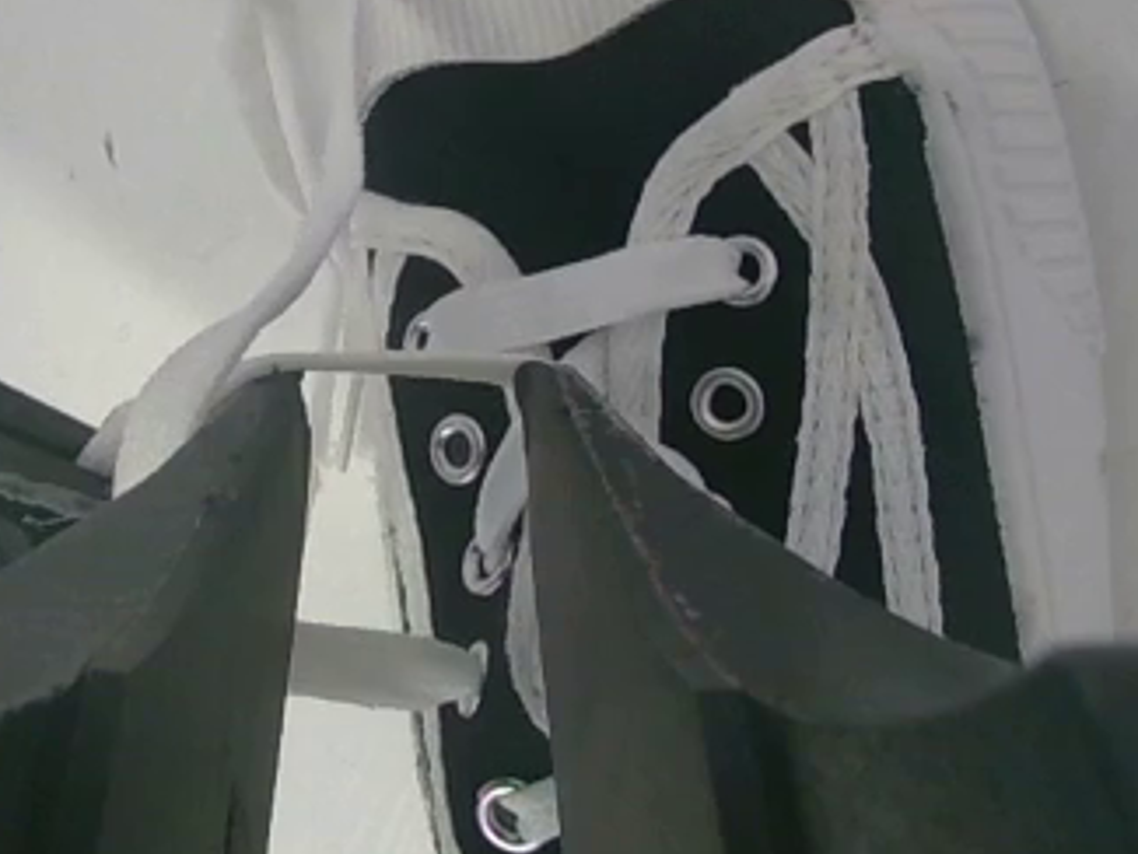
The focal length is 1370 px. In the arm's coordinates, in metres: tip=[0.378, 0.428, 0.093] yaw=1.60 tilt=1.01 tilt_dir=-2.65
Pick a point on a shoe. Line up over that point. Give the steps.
Shoe: pixel (691, 89)
Where the gripper would land: (708, 340)
Offset right in the image ~ 0.016 m
Offset up in the image ~ 0.036 m
Image right, in the arm's axes = (cos(yaw), sin(yaw)) = (cos(1.60), sin(1.60)) = (-0.029, 1.000)
Image up, in the arm's axes = (-sin(yaw), cos(yaw)) = (-1.000, -0.029)
Move = offset right * image right + offset up * image up = 0.016 * (-0.029, 1.000) + 0.036 * (-1.000, -0.029) = (-0.036, 0.015) m
New position = tip + move = (0.378, 0.428) + (-0.036, 0.015) = (0.342, 0.443) m
Length of the move = sqrt((-0.036)**2 + 0.015**2) = 0.039 m
Lined up before the move (within 0.02 m)? 0.039 >= 0.02, so no
